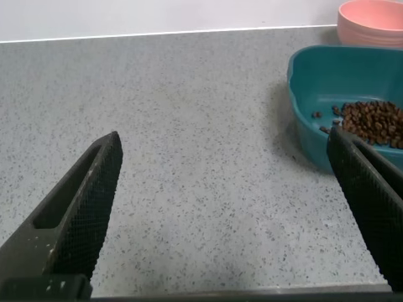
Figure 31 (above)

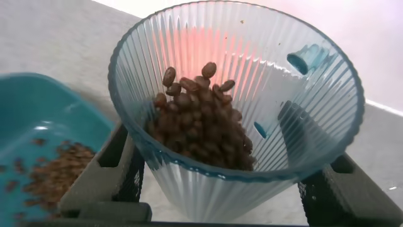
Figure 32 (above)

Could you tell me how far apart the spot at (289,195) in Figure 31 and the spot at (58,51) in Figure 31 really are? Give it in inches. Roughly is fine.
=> 21 in.
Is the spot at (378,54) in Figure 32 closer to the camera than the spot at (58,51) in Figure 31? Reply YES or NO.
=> YES.
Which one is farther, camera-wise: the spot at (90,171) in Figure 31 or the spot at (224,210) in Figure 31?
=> The spot at (224,210) in Figure 31.
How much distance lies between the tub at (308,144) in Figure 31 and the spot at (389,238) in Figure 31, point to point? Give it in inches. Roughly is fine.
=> 9 in.
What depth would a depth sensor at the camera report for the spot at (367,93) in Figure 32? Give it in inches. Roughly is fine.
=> 16 in.
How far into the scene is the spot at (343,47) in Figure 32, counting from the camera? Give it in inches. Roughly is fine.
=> 14 in.
